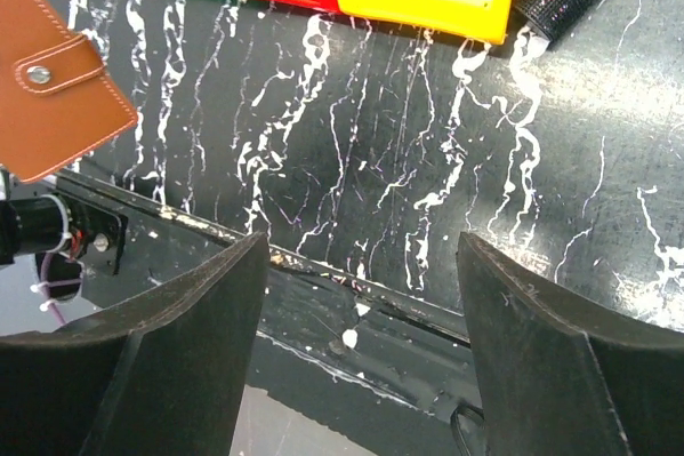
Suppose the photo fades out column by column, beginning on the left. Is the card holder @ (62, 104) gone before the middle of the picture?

yes

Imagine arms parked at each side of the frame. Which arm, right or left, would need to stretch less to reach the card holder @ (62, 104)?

left

